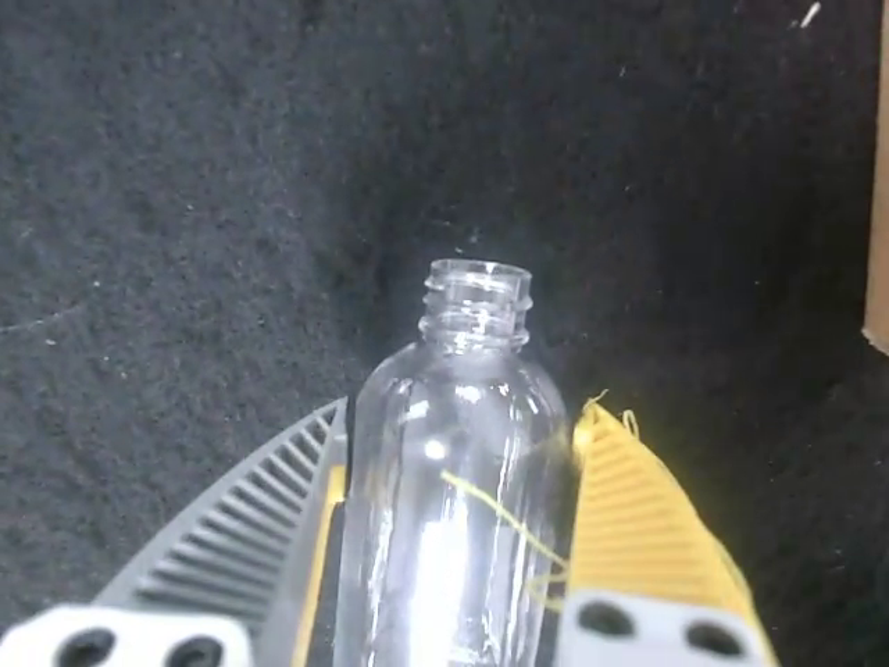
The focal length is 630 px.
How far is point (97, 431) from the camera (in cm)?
15.3
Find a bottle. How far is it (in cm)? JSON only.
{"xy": [436, 569], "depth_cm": 11.0}
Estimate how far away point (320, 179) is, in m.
0.130
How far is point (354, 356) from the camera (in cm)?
14.6
